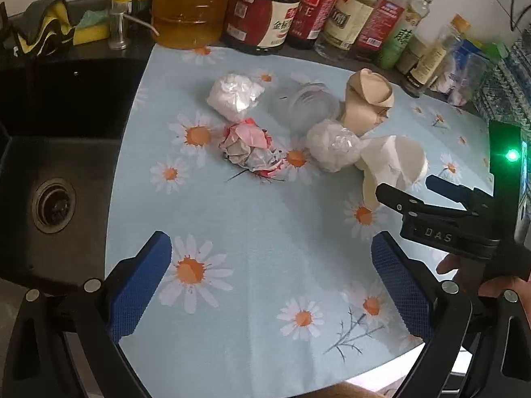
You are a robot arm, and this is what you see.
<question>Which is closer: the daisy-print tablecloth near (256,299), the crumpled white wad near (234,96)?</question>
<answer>the daisy-print tablecloth</answer>
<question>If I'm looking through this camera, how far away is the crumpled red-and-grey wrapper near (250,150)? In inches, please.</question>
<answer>8.5 in</answer>
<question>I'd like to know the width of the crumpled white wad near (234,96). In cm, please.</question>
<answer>4.8 cm</answer>
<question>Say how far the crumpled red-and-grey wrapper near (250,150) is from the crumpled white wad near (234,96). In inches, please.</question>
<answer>2.6 in</answer>
